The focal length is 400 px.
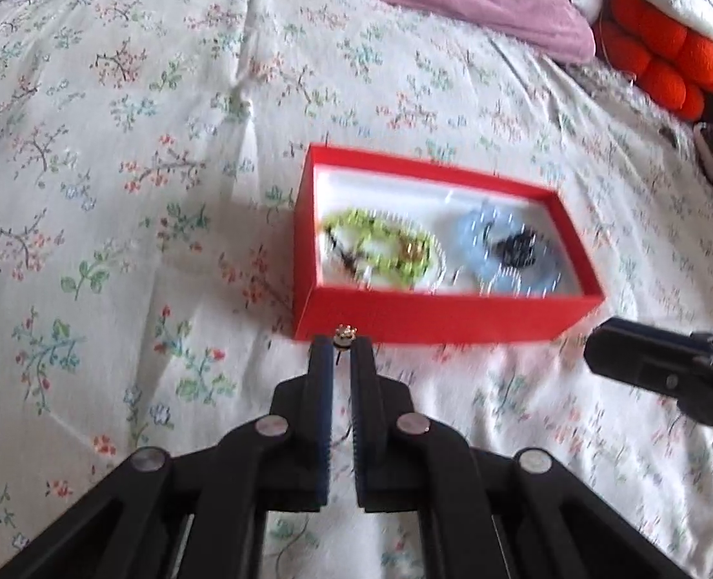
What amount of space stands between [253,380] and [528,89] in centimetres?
43.2

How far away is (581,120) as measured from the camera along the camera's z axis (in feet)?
1.32

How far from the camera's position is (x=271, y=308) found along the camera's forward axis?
8.17 inches

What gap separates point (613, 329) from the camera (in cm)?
12.6

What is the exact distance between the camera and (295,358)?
0.20 metres

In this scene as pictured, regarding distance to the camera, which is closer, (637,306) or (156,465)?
(156,465)

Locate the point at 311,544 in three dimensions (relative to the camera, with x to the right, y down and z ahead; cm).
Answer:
(-1.9, 11.5, 15.1)

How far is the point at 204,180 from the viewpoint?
234 mm

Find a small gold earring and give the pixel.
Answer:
(342, 337)

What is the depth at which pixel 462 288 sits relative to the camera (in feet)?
0.68

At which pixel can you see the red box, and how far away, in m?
(446,316), 0.195 m

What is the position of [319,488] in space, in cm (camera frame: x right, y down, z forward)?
(-0.7, 3.9, 7.0)

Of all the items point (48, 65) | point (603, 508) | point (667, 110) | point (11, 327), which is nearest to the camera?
point (603, 508)

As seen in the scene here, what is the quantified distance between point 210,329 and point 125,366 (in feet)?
0.15

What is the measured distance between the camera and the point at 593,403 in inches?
8.85

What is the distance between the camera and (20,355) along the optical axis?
0.14m

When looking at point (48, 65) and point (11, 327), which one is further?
point (48, 65)

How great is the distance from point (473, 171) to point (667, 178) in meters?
0.41

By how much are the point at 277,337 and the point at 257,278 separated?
3.6 cm
